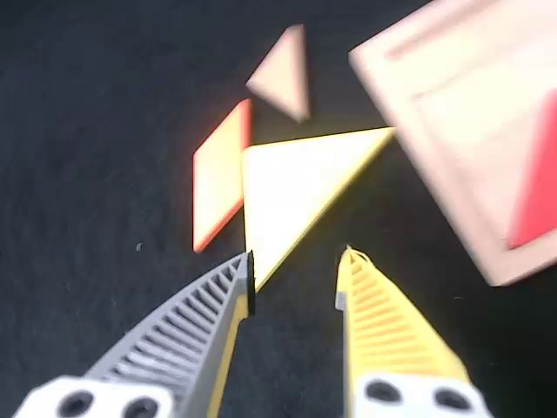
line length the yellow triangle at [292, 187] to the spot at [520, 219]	9.4 centimetres.
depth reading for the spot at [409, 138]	17.8 centimetres.
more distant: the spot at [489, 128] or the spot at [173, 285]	The spot at [173, 285].
